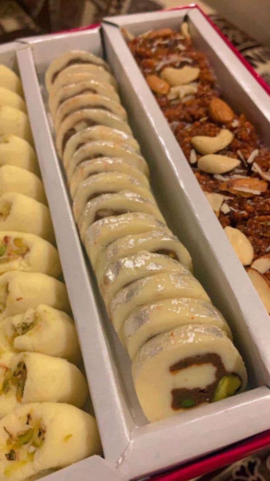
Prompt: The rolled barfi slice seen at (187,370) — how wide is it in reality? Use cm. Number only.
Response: 4.0

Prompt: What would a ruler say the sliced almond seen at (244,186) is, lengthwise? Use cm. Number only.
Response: 2.2

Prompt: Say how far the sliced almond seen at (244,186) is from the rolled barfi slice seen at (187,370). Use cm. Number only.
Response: 9.6

